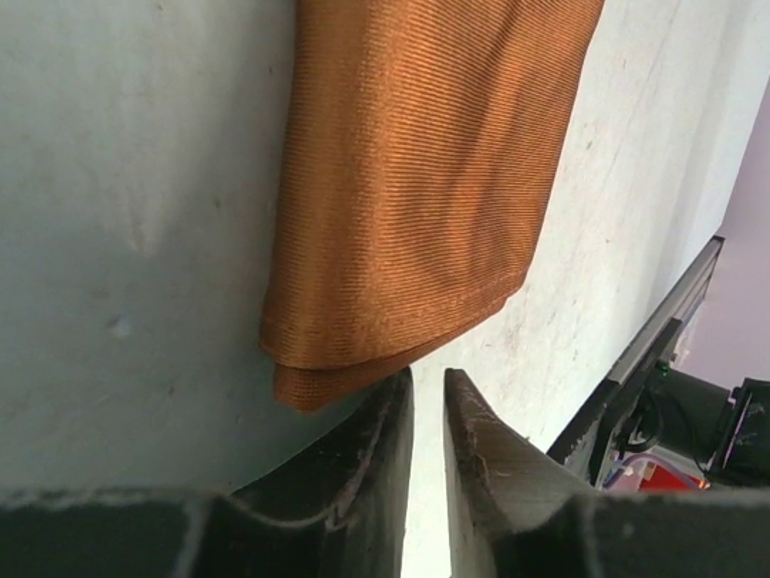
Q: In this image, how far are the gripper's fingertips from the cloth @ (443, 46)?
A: 8.0 cm.
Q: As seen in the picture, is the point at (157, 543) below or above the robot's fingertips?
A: Below.
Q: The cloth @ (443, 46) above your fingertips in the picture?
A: Yes.
